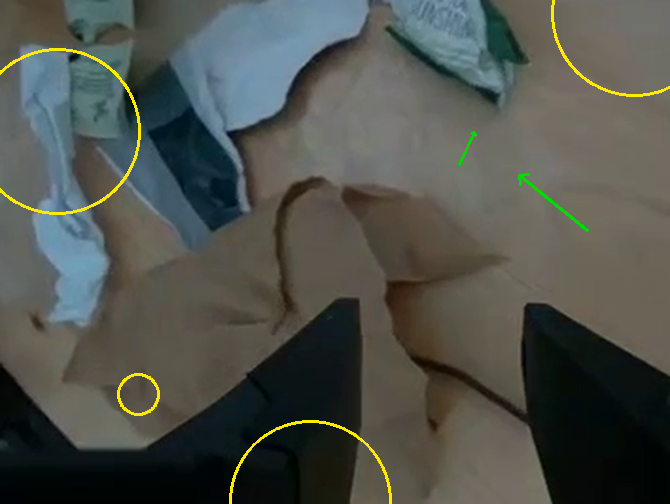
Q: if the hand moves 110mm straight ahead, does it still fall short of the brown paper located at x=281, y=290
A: no
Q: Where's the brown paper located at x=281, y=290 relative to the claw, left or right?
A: left
